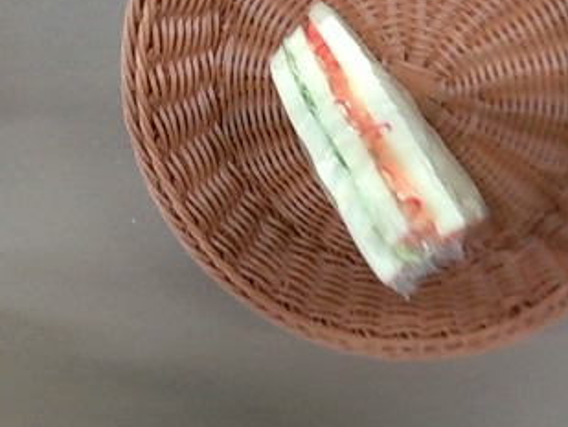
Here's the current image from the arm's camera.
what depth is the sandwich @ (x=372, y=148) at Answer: 330mm.
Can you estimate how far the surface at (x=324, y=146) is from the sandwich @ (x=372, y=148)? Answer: 27mm.
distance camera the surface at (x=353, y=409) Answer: 489mm.
